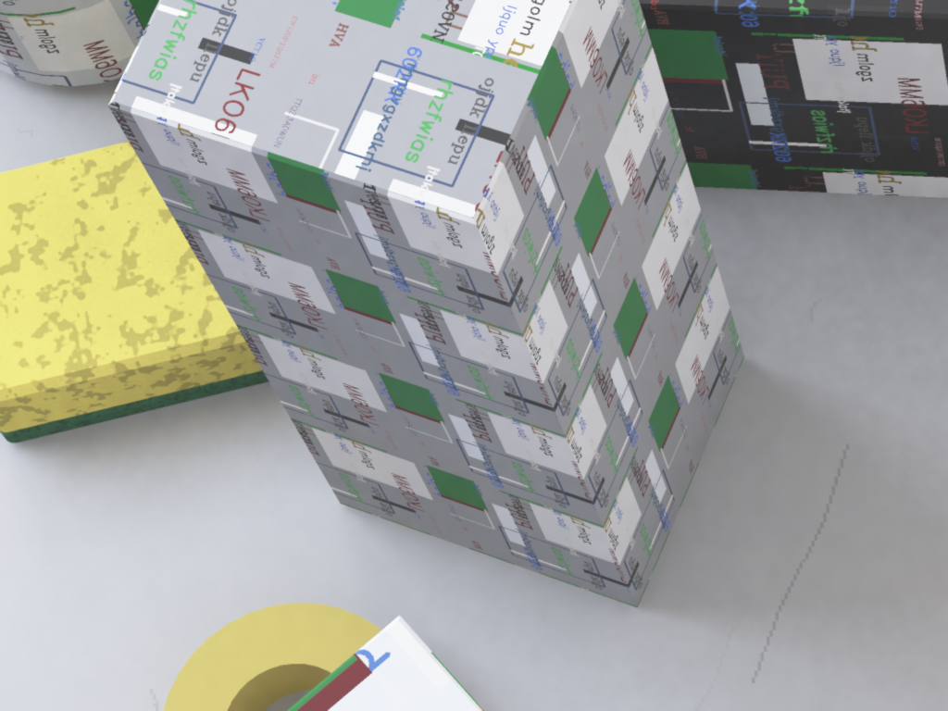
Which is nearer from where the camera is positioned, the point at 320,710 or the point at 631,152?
the point at 320,710

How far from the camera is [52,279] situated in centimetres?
94.4

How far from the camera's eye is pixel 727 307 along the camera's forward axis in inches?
35.66

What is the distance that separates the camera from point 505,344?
0.780 meters

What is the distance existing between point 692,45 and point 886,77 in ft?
0.143

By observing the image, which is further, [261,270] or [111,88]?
[111,88]

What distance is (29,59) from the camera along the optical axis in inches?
38.47

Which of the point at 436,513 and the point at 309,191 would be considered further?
the point at 436,513

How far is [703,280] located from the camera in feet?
2.885

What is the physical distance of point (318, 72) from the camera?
741mm

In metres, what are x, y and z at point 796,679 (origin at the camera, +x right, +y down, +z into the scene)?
(0.072, 0.073, 0.902)

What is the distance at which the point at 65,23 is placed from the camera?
3.142 ft

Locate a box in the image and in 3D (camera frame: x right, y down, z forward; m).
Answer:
(454,258), at (-0.004, -0.018, 0.746)

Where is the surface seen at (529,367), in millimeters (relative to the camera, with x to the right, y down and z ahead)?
(11, 2, 787)

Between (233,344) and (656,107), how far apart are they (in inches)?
6.38

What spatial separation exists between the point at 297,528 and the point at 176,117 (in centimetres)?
21.3

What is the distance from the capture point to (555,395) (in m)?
0.803

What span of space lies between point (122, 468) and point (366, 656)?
0.281m
